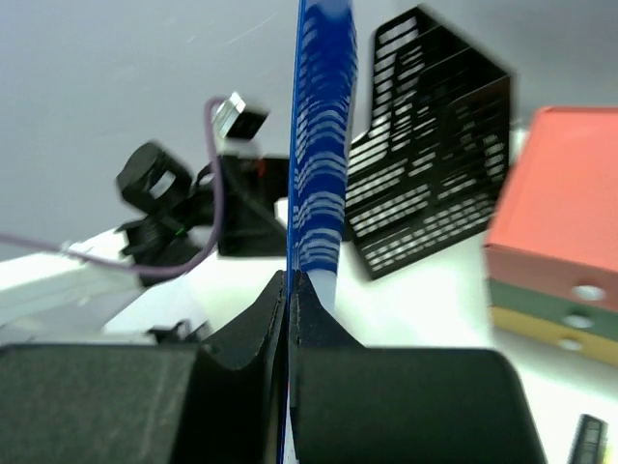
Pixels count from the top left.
From the camera, pixel (18, 95) is more distant than pixel (229, 339) by 48.3 cm.
Along the camera's viewing axis, pixel (544, 321) is 44.6 cm out.
The distance from the camera to pixel (173, 330) is 61.1 cm.
Pixel (379, 252) is at a depth of 67.4 cm.
From where the picture was taken, pixel (570, 15) is about 53.7 cm away.
